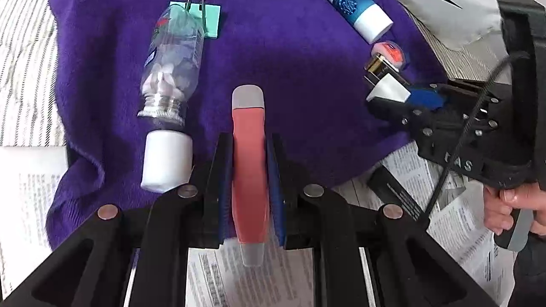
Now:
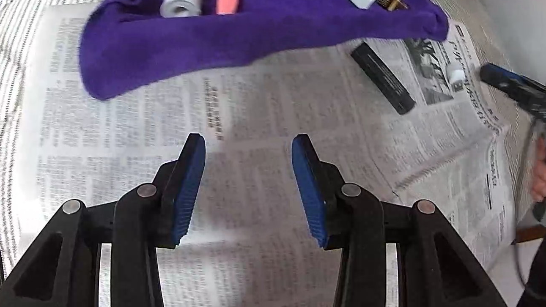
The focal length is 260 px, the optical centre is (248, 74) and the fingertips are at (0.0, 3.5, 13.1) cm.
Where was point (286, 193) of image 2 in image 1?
out of view
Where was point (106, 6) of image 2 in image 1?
[63, 205]
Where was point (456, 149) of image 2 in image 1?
[463, 251]
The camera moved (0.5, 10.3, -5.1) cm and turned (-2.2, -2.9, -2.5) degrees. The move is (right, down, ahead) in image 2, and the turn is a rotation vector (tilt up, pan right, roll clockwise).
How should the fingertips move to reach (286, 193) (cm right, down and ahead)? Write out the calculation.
Match in image 1: out of view, so can't triangulate
Depth by eye: about 15.6 cm
Right of the camera: about 2.5 cm
Down from the camera: about 7.7 cm
From the fingertips = (right, down, depth) - fingertips = (2.5, 7.7, 15.6) - (0.0, 3.5, 13.1) = (2.5, 4.2, 2.5) cm
Between the fingers? no
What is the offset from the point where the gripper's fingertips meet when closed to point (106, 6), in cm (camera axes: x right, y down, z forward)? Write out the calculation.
Match in image 1: (63, 205)
Lens distortion: too large to triangulate
Depth by eye: about 15.2 cm
Right of the camera: about -9.6 cm
Down from the camera: about -4.6 cm
From the fingertips = (right, down, depth) - fingertips = (-9.6, -4.6, 15.2) - (0.0, 3.5, 13.1) = (-9.6, -8.1, 2.1) cm
Between the fingers? no
